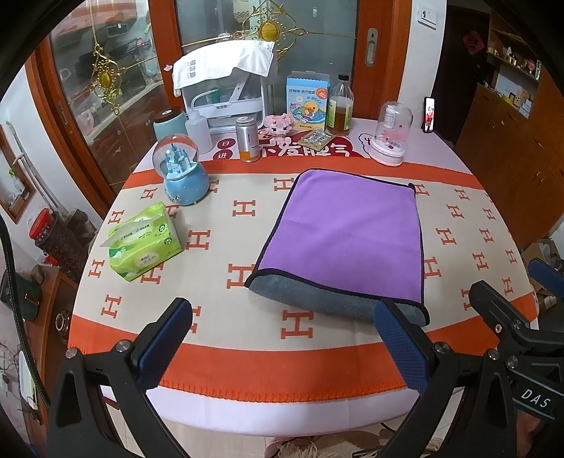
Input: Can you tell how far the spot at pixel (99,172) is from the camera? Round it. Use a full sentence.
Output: In camera coordinates, the spot at pixel (99,172) has a depth of 88 centimeters.
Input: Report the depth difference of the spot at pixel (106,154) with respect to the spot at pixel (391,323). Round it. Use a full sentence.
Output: The range offset of the spot at pixel (106,154) beyond the spot at pixel (391,323) is 74 centimeters.
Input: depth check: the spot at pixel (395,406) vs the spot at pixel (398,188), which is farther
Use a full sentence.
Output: Of the spot at pixel (395,406) and the spot at pixel (398,188), the more remote from the camera is the spot at pixel (398,188).
